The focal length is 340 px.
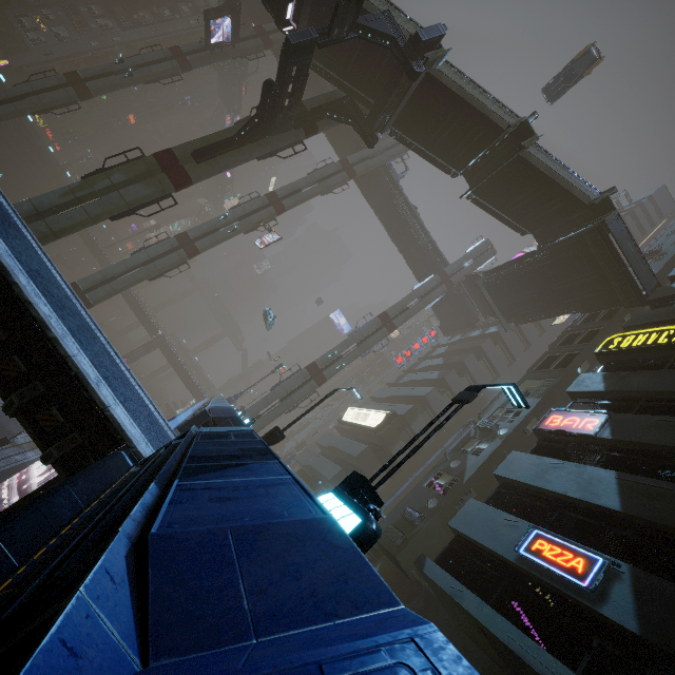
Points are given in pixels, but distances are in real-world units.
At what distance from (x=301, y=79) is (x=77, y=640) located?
2204 cm

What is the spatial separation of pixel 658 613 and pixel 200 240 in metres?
32.0

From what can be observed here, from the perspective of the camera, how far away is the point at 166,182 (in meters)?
18.3

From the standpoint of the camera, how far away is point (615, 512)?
10117mm

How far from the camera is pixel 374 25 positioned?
16906 millimetres

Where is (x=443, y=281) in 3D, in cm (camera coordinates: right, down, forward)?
(1154, -614, 3675)

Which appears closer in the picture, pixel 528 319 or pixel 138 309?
pixel 528 319

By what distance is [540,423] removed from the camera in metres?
15.6

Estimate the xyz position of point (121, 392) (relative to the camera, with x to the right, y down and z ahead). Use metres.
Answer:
(-5.45, 1.40, 8.53)

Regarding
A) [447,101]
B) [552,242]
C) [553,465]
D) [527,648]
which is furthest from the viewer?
[552,242]

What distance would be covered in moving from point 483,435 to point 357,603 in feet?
69.7

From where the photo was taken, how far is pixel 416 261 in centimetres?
4150

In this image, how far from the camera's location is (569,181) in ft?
70.2

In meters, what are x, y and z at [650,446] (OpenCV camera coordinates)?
(10.58, 3.69, 11.41)

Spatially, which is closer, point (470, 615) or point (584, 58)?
point (470, 615)

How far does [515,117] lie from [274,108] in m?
14.5

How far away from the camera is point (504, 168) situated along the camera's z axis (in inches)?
843

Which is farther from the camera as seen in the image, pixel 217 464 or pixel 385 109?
pixel 385 109

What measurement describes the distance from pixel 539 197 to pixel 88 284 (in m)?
33.0

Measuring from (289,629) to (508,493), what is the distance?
1487cm

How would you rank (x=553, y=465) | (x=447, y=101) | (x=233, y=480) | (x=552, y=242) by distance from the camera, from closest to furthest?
(x=233, y=480) → (x=553, y=465) → (x=447, y=101) → (x=552, y=242)

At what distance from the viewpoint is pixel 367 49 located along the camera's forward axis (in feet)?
64.5

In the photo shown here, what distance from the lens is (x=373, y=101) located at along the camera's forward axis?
74.0ft
